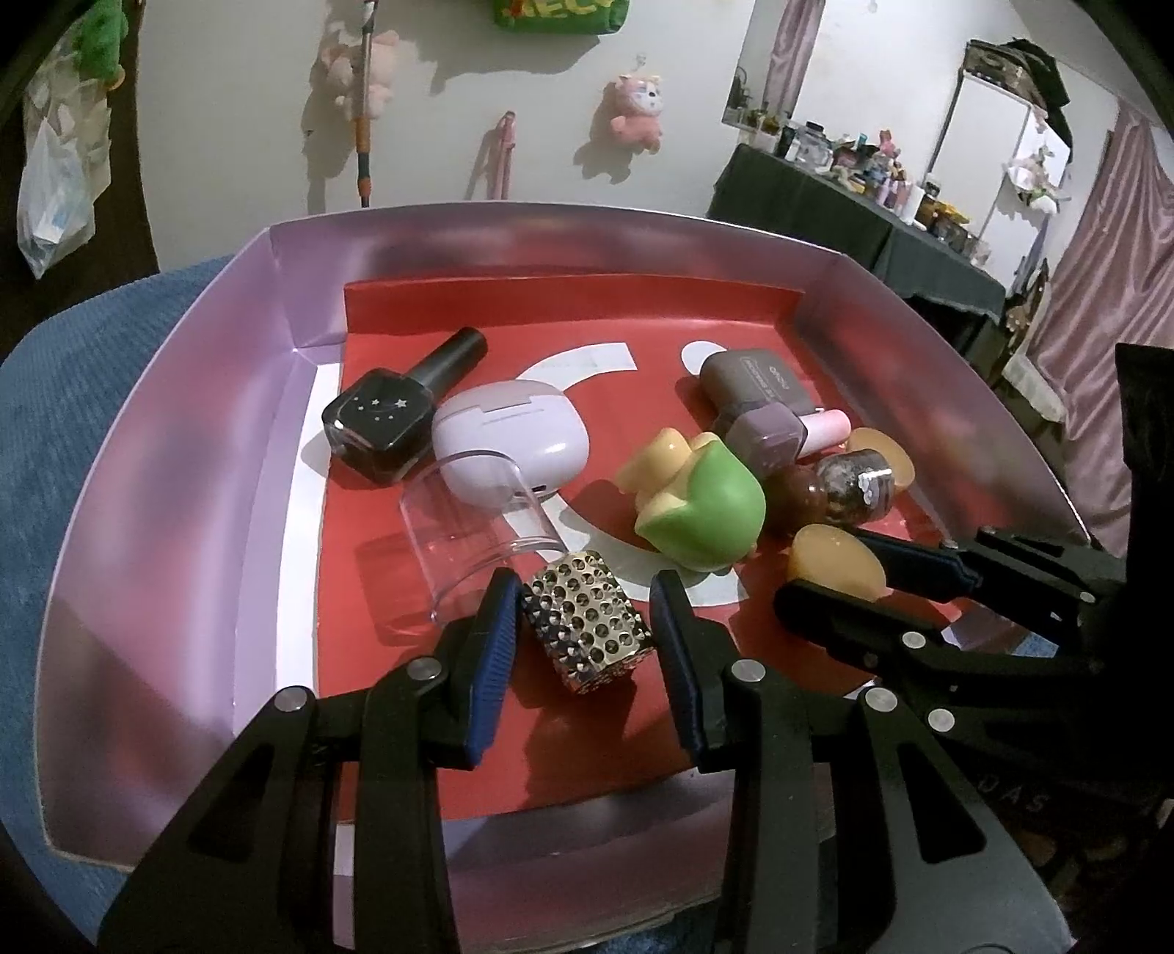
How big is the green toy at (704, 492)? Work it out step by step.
Actual size ≈ 3.6 cm
Edges: (651, 543), (738, 460)
Size in pixels = sqrt((738 - 651)^2 + (543 - 460)^2) = 120 px
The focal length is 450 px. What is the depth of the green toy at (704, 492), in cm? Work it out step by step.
Distance = focal length * actual size / size in pixels = 450 * 3.6 / 120 = 13.5 cm
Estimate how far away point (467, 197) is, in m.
1.082
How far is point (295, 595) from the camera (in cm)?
11.4
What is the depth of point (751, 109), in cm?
108.0
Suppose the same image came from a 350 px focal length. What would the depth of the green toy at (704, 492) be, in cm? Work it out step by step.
Distance = focal length * actual size / size in pixels = 350 * 3.6 / 120 = 10.5 cm
